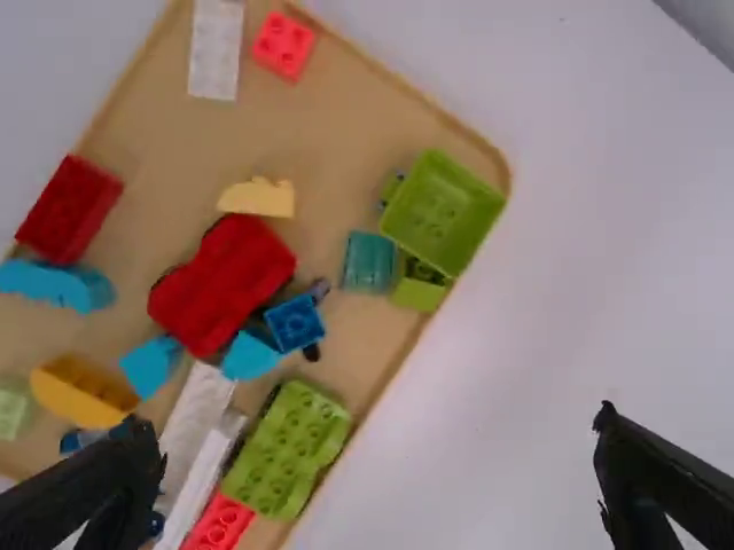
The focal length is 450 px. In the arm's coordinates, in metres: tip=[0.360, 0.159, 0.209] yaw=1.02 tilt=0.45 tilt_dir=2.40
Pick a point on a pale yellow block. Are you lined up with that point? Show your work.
Pale yellow block: at (258, 197)
Where the gripper would land: (349, 323)
Offset right in the image ≈ -0.058 m
Offset up in the image ≈ 0.085 m
Image right, in the arm's axes = (cos(yaw), sin(yaw)) = (cos(1.02), sin(1.02)) = (0.523, 0.852)
Image up, in the arm's axes = (-sin(yaw), cos(yaw)) = (-0.852, 0.523)
Move = offset right × image right + offset up × image up = -0.058 × (0.523, 0.852) + 0.085 × (-0.852, 0.523) = (-0.103, -0.005) m
New position = tip + move = (0.360, 0.159) + (-0.103, -0.005) = (0.257, 0.154) m
Length of the move = √((-0.103)² + (-0.005)²) = 0.103 m
Lined up (within 0.02 m)? 0.103 ≥ 0.02, so no
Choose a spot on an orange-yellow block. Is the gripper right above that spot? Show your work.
Orange-yellow block: at (83, 392)
Where the gripper would land: (349, 323)
Offset right in the image ≈ -0.171 m
Offset up in the image ≈ -0.039 m
Image right, in the arm's axes = (cos(yaw), sin(yaw)) = (cos(1.02), sin(1.02)) = (0.523, 0.852)
Image up, in the arm's axes = (-sin(yaw), cos(yaw)) = (-0.852, 0.523)
Move = offset right × image right + offset up × image up = -0.171 × (0.523, 0.852) + (-0.039) × (-0.852, 0.523) = (-0.056, -0.166) m
New position = tip + move = (0.360, 0.159) + (-0.056, -0.166) = (0.304, -0.007) m
Length of the move = √((-0.056)² + (-0.166)²) = 0.175 m
Lined up (within 0.02 m)? 0.175 ≥ 0.02, so no
